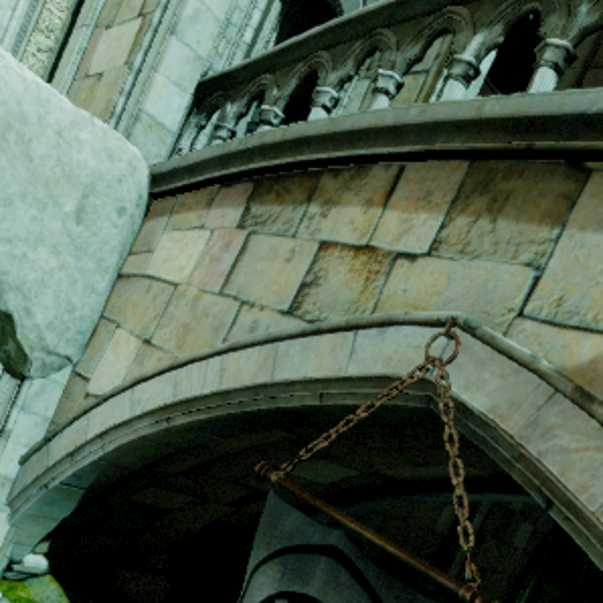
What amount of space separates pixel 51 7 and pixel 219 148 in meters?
7.40

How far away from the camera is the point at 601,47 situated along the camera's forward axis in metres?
16.5

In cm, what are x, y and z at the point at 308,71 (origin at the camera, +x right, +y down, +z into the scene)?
(1, -206, 666)

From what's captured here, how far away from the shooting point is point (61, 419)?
6.87 meters

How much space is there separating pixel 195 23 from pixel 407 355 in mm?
5097

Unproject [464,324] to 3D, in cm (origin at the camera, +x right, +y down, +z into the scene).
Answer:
(90, 17, 382)

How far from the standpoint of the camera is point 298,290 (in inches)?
202

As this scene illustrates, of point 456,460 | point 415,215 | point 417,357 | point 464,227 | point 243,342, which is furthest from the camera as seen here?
point 243,342

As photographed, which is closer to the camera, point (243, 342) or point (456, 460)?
point (456, 460)

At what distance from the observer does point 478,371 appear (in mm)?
3698

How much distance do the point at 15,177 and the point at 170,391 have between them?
2409mm

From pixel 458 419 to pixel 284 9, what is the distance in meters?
13.1

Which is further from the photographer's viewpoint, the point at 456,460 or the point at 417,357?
the point at 417,357

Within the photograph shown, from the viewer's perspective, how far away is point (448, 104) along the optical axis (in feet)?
15.2

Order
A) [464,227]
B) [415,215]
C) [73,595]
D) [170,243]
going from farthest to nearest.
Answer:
1. [73,595]
2. [170,243]
3. [415,215]
4. [464,227]

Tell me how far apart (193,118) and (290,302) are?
139 inches

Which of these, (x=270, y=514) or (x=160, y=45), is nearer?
(x=270, y=514)

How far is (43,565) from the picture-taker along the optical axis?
7.56 meters

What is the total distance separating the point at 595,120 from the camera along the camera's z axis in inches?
153

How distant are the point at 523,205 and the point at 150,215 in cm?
426

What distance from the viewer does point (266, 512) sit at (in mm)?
4190

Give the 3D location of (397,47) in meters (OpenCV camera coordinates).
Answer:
(0.73, -1.96, 5.87)

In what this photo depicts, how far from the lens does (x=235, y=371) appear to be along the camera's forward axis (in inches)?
199
